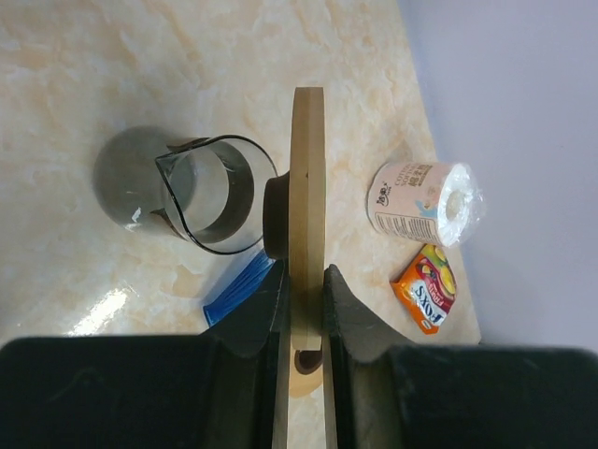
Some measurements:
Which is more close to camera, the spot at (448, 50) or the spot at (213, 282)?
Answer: the spot at (213, 282)
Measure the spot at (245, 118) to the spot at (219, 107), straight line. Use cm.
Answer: 3.1 cm
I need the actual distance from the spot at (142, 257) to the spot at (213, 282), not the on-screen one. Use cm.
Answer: 7.9 cm
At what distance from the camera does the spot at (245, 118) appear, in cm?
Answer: 36.5 cm
